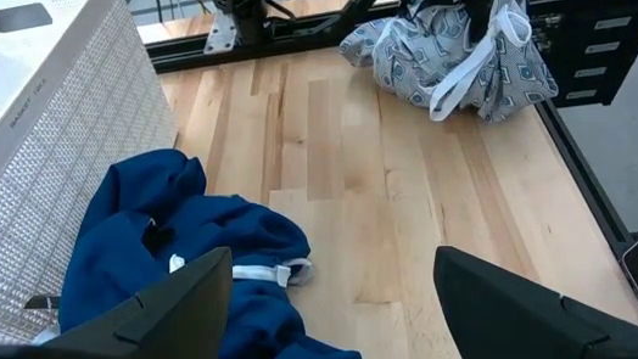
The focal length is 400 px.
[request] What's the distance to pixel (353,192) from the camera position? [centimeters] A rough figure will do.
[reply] That's 45 centimeters.
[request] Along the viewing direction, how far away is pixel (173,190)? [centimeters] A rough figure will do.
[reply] I'd estimate 33 centimeters.
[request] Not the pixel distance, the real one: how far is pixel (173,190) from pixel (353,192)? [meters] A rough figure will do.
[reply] Around 0.20 meters, point to point.
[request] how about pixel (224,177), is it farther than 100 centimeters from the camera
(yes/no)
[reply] No
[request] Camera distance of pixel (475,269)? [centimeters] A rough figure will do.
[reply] Its depth is about 9 centimeters.
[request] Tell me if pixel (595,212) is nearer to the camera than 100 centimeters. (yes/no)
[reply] Yes
